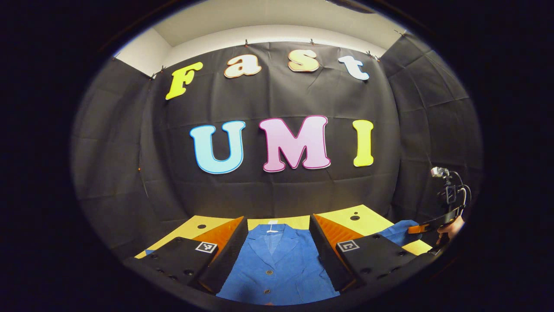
> what is distance of the jacket at (277, 264) to the camera
Round it.
14 inches
> Does the camera see the spot at (272, 248) at a greater distance than the spot at (317, 186)? Yes or no?
no
> Which is further off, the spot at (212, 211) or the spot at (260, 65)?
the spot at (212, 211)
> From the camera's point of view, is the spot at (358, 188) more than 20 inches away? Yes or no?
yes
> Taking 20 inches as the threshold, is the spot at (198, 126) beyond it from the camera? Yes or no?
yes
> Estimate how far from the lens the spot at (172, 200) is. Round it.
31 inches
